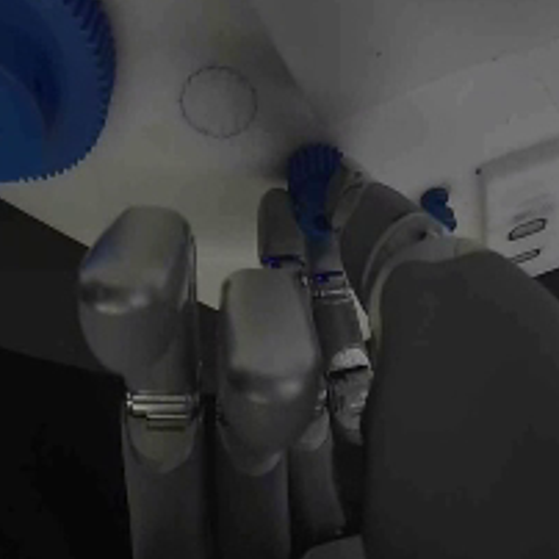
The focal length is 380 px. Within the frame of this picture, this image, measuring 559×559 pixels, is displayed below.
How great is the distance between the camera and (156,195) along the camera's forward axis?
0.141 metres

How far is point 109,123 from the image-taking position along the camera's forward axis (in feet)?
0.364

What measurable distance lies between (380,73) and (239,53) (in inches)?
1.53

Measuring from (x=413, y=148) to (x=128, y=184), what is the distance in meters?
0.107

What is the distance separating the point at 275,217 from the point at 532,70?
10.2cm

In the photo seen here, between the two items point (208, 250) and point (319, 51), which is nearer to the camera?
point (319, 51)

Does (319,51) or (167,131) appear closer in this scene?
(319,51)

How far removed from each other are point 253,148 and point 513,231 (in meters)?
0.144

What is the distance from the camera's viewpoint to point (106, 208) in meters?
0.142

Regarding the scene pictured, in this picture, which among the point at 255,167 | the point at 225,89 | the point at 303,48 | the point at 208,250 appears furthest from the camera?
the point at 208,250

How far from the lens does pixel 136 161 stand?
4.96 inches

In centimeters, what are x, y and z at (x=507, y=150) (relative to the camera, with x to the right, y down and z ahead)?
(9.4, -4.7, 13.4)

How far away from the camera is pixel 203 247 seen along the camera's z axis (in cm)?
17.4

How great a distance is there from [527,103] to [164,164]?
0.435 feet

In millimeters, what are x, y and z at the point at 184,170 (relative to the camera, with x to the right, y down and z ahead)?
(-35, -31, 133)

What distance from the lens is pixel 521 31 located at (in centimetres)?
7.4

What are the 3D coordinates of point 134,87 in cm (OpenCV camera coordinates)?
(-4.4, -4.3, 10.2)

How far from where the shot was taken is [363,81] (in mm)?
91

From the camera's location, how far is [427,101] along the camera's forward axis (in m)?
0.114

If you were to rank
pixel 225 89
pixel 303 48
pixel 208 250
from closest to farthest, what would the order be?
1. pixel 303 48
2. pixel 225 89
3. pixel 208 250

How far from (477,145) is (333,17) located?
0.087m

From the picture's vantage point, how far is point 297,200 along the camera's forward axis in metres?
0.137
